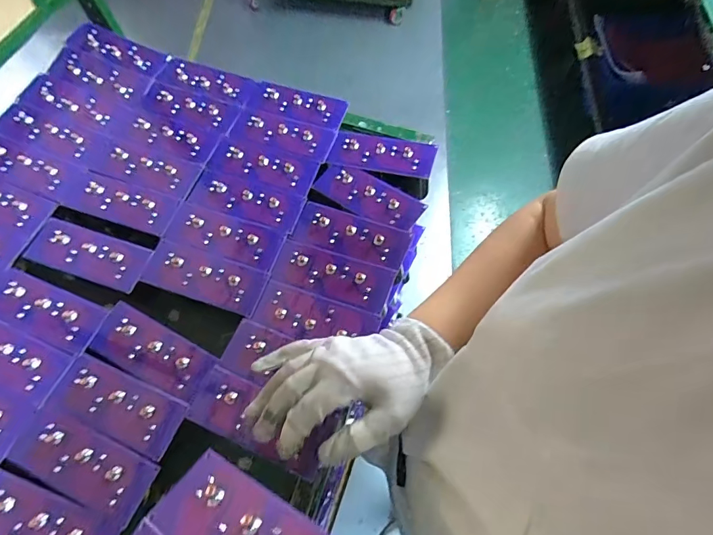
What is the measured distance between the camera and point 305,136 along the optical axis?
545mm

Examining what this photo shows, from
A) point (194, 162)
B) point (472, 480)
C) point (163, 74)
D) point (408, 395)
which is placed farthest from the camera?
point (163, 74)

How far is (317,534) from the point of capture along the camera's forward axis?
0.786 feet

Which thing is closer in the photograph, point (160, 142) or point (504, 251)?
point (504, 251)

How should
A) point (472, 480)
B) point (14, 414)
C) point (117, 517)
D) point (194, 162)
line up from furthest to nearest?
point (194, 162)
point (14, 414)
point (117, 517)
point (472, 480)

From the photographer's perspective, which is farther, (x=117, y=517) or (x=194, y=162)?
(x=194, y=162)

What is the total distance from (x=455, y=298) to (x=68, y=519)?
0.399m

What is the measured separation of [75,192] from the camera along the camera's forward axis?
51.0 centimetres

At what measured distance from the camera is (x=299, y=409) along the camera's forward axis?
0.298m

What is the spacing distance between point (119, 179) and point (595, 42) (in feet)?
6.616

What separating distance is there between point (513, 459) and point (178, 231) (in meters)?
0.426

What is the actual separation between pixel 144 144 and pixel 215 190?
0.126 metres

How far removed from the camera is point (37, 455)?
0.385 metres

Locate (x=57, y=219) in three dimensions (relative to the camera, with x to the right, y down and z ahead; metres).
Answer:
(-0.359, -0.058, 0.494)

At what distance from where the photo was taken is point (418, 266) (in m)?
1.584

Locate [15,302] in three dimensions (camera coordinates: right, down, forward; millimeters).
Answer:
(-373, 38, 451)

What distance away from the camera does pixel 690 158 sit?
216 mm

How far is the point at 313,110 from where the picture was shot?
56.5 cm

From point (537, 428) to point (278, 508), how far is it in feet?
0.537

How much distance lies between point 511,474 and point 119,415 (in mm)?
367

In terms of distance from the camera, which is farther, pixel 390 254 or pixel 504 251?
pixel 390 254

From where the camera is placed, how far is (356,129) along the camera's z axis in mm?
604

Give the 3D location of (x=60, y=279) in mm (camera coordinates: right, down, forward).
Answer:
(-335, 14, 466)
